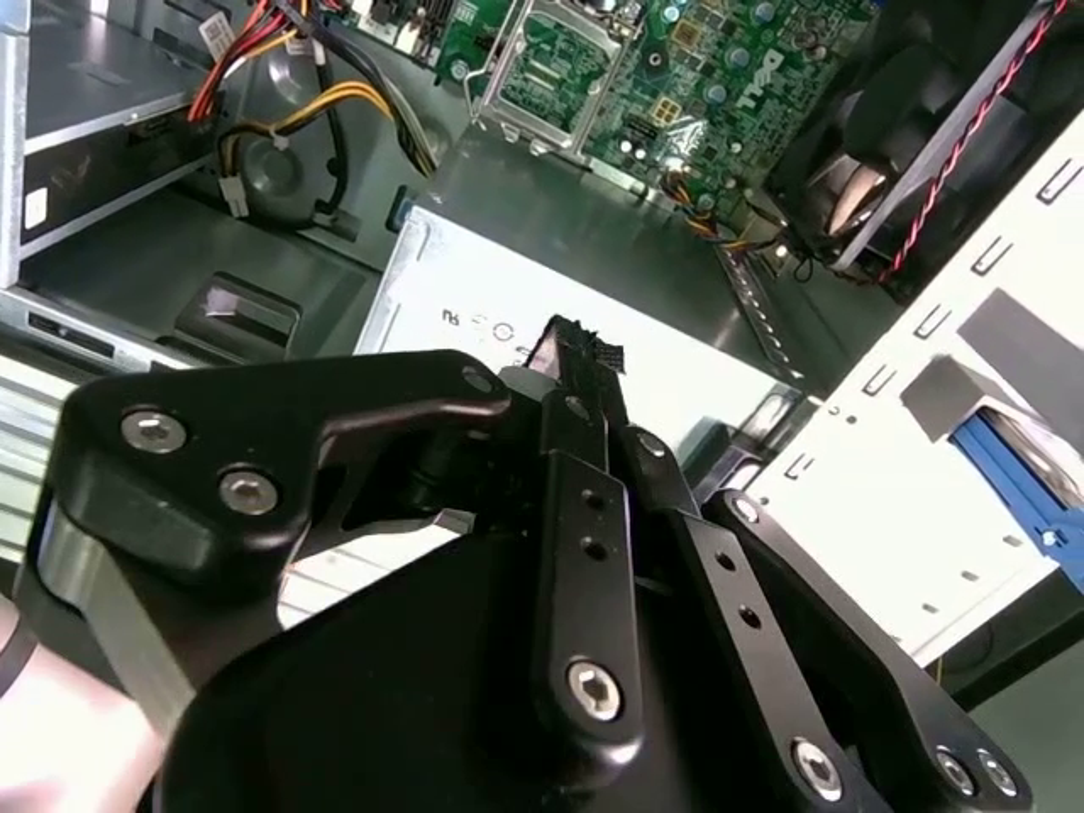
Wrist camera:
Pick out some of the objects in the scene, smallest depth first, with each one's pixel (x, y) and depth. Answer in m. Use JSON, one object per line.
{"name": "black cooling fan", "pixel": [851, 187], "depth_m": 0.222}
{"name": "blue plastic part", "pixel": [1056, 529], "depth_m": 0.290}
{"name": "green motherboard", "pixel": [713, 92], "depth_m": 0.291}
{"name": "multicolored wire bundle", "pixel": [705, 224], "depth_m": 0.293}
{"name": "blue plastic part", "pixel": [403, 200], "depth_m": 0.342}

